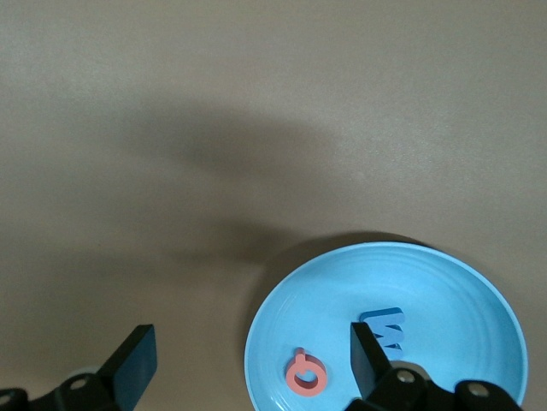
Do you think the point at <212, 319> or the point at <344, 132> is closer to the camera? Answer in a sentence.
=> The point at <344, 132> is closer.
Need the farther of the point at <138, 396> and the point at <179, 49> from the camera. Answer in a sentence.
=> That would be the point at <179, 49>.
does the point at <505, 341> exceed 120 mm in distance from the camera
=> Yes
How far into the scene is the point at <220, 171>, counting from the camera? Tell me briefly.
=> 245 mm, roughly.
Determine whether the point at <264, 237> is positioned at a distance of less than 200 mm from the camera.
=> No
